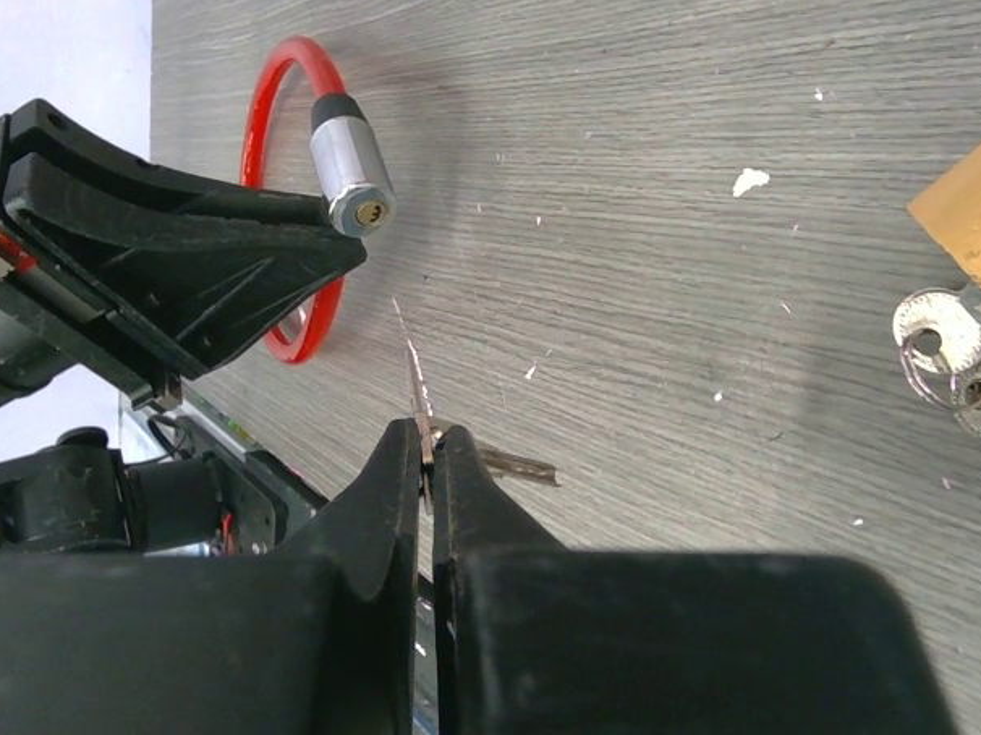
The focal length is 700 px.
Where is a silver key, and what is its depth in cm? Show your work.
Location: (955, 313)
Edges: (915, 293), (980, 358)
Size in pixels = √((980 − 915)² + (358 − 293)²) = 92 px
True size ≈ 1.9 cm
Depth = focal length × true size ÷ size in pixels = 700 × 1.9 ÷ 92 = 14.5 cm
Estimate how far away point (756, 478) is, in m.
0.20
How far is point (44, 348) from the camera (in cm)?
24.4
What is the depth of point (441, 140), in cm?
30.6
